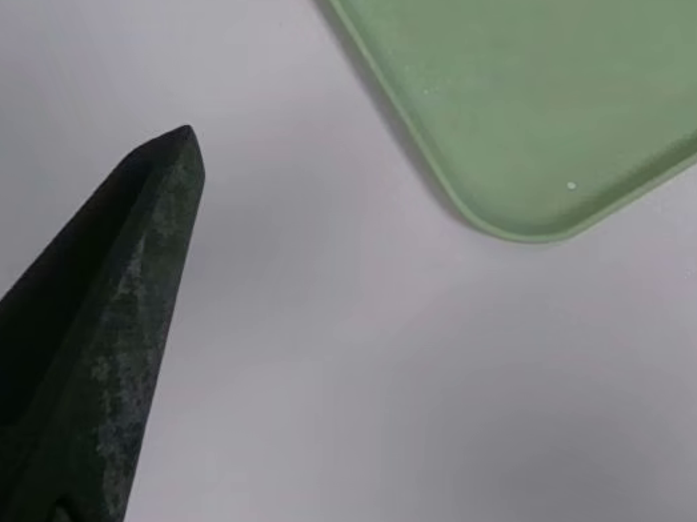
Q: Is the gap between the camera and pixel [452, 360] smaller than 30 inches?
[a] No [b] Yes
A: b
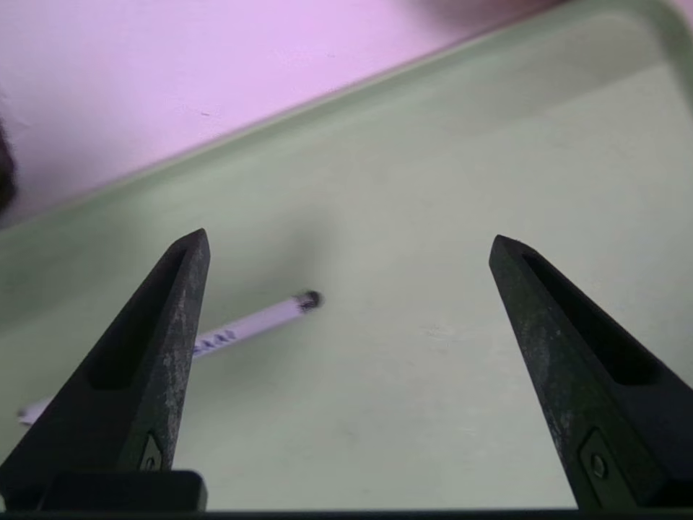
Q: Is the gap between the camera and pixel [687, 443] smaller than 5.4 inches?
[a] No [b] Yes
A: b
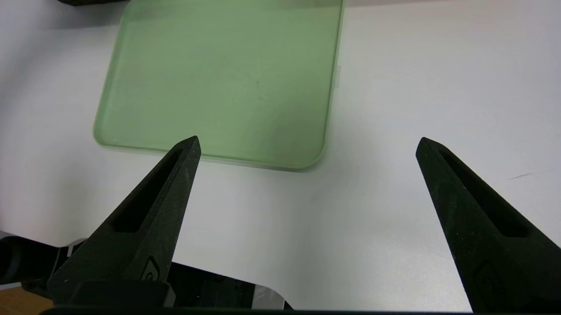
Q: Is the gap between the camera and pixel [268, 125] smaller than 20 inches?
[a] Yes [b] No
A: a
